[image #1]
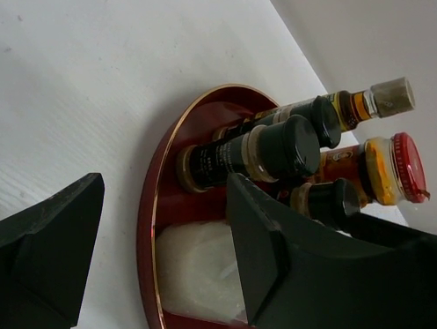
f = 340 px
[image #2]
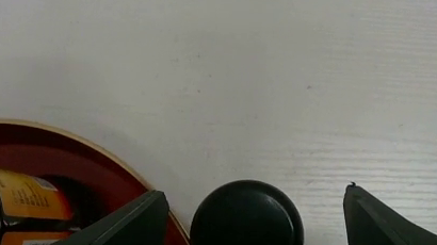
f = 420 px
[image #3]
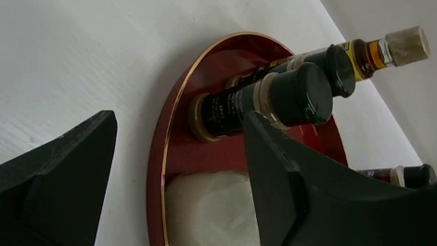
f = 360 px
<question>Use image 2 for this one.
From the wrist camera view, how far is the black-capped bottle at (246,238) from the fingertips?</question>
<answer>0.6 inches</answer>
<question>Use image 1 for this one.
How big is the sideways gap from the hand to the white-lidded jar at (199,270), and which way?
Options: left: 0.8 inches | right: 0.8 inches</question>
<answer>right: 0.8 inches</answer>
